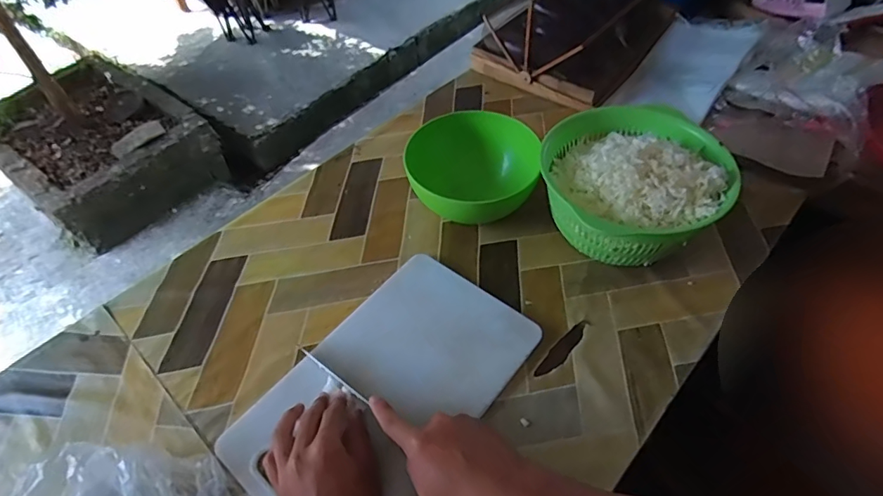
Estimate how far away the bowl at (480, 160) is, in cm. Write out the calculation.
Edge pixels: (403, 167), (540, 167)
Real size ≈ 19.3 cm
Apparent size = 540 - 403 = 137 px
Focal length ≈ 480 px
Distance from the camera = focal length · real size / apparent size = 480 · 19.3 / 137 = 67.6 cm
